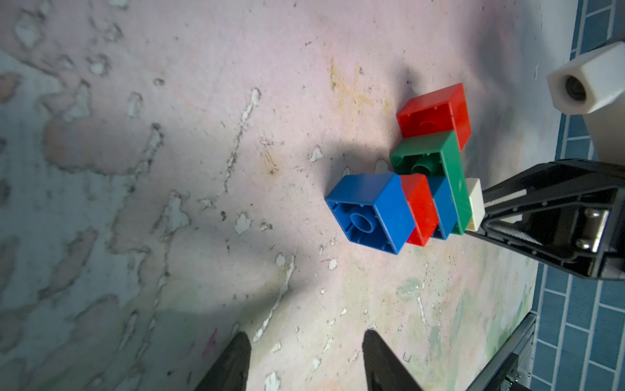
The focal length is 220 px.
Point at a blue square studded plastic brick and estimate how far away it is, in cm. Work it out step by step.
Location: (368, 202)
Endpoints: (358, 175), (383, 250)
Size in pixels = √((383 − 358)² + (250 − 175)²) = 79 px
Actual size ≈ 3.7 cm
Depth = focal length × actual size ÷ size in pixels = 220 × 3.7 ÷ 79 = 10.3 cm
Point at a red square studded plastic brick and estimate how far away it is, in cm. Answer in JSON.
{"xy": [433, 113], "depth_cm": 12.4}
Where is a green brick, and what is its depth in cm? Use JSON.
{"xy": [428, 153], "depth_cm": 12.4}
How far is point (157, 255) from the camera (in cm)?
7.5
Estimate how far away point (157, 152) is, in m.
0.072
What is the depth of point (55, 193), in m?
0.060
